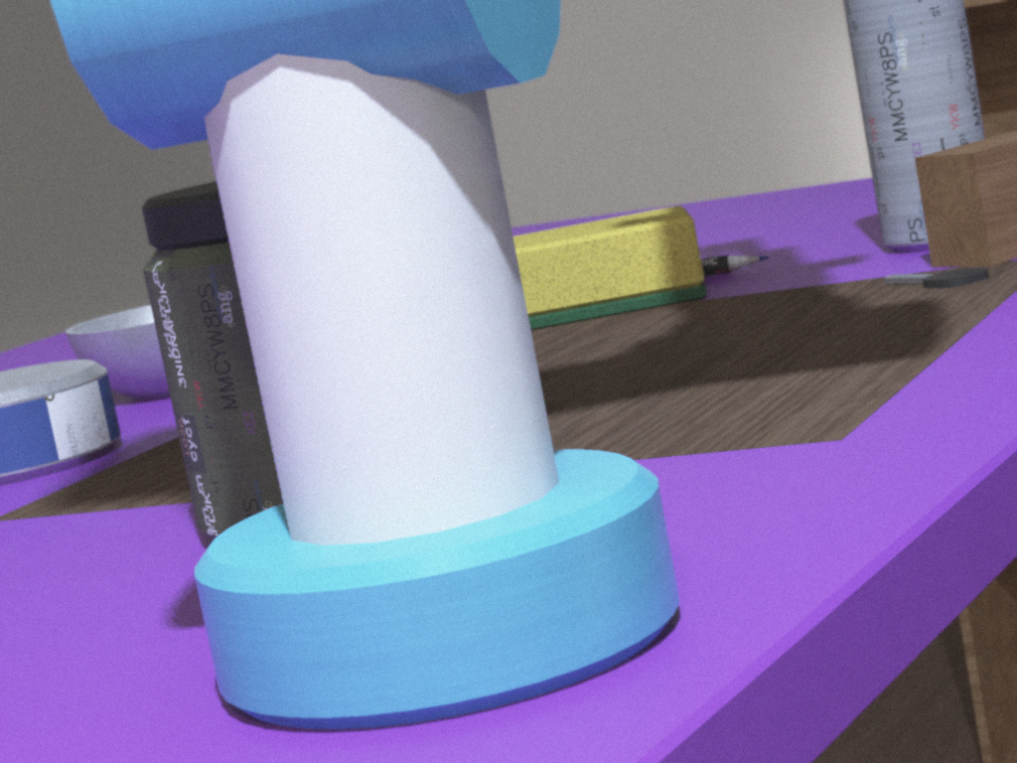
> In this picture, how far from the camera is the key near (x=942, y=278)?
Close to 37.0 inches.
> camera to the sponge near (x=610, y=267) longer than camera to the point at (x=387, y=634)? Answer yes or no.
yes
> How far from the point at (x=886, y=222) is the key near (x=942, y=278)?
The distance is about 5.2 inches.
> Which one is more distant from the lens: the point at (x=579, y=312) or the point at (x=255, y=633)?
the point at (x=579, y=312)
